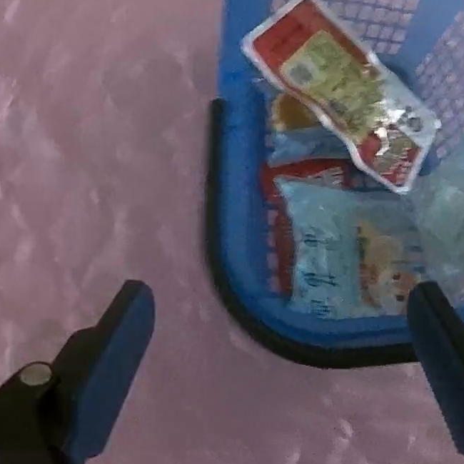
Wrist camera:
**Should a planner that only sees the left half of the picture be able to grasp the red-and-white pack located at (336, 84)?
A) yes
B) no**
B

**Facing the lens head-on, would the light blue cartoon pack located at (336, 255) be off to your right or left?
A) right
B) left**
B

